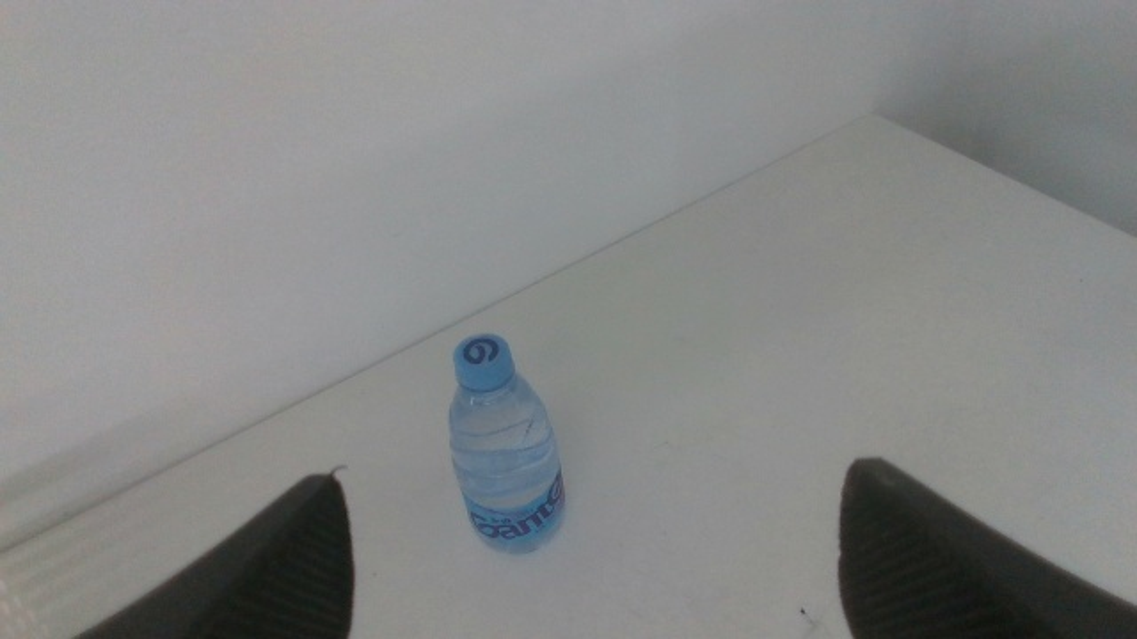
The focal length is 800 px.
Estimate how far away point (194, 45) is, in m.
0.456
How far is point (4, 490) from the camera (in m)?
0.547
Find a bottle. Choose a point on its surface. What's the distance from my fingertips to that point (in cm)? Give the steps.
Where the fingertips would meet: at (602, 516), depth ≈ 11.9 cm
Bottle: at (503, 442), depth ≈ 45.4 cm
Forward = object depth - fingertip depth = 45.4 - 11.9 = 33.5 cm
Right of the fingertips ≈ -4.5 cm
Down from the fingertips ≈ 3.9 cm
Distance = √(forward² + right² + down²) = √(33.5² + (-4.5)² + 3.9²) = 34.0 cm
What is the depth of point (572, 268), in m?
0.738
